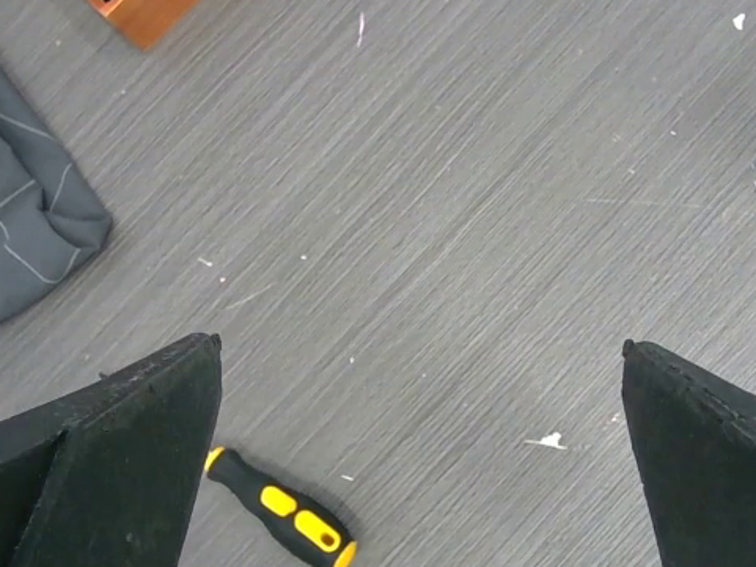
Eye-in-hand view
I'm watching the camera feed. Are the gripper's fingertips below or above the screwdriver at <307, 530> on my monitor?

Above.

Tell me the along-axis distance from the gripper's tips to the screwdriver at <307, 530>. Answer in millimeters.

45 millimeters.

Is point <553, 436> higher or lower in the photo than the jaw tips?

Lower.

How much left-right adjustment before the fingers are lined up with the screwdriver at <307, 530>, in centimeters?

6.5 centimeters left.

